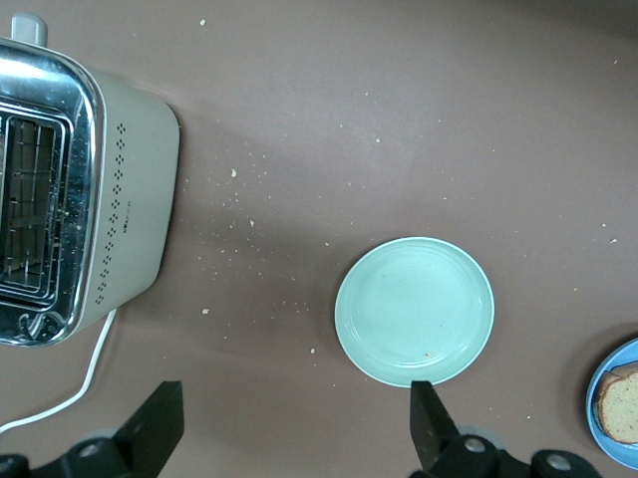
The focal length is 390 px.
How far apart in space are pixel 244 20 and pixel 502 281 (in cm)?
44.9

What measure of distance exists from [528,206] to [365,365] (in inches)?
11.33

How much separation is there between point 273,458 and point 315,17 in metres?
0.58

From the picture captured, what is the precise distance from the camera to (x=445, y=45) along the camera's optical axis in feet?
1.47

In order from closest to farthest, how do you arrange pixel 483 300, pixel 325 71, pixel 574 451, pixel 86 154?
1. pixel 86 154
2. pixel 325 71
3. pixel 483 300
4. pixel 574 451

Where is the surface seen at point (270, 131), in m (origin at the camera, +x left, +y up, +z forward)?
(0.063, 0.135, 0.469)

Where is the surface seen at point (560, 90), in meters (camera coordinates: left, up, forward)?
(-0.282, 0.182, 0.453)

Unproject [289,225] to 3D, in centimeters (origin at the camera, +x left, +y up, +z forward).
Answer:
(4.1, 2.2, 48.8)

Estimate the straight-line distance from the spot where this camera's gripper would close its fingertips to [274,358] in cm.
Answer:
37.1

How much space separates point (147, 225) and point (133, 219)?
0.126 ft

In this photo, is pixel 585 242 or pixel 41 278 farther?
pixel 585 242

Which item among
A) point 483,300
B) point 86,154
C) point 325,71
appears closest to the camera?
point 86,154

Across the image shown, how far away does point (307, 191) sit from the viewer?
0.48 m

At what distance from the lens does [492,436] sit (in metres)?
0.53

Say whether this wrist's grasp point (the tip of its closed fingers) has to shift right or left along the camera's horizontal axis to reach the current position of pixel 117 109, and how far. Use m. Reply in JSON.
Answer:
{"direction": "left", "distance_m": 0.161}

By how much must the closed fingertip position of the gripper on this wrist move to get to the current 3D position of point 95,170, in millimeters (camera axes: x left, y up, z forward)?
(170, 120, 140)

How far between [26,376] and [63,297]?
32.0 cm

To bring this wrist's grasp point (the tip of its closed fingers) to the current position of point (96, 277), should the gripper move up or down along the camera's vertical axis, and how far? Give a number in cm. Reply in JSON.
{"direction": "up", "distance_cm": 3.2}

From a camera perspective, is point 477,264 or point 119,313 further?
point 119,313

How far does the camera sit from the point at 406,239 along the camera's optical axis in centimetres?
46.9

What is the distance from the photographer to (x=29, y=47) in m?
0.29

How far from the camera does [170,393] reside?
0.454 ft

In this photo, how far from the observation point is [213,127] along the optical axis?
18.46 inches

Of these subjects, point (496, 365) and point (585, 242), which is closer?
point (585, 242)

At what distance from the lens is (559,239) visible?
48.4 cm

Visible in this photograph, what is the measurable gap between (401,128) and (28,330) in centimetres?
42.8

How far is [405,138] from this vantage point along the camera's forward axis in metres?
0.47
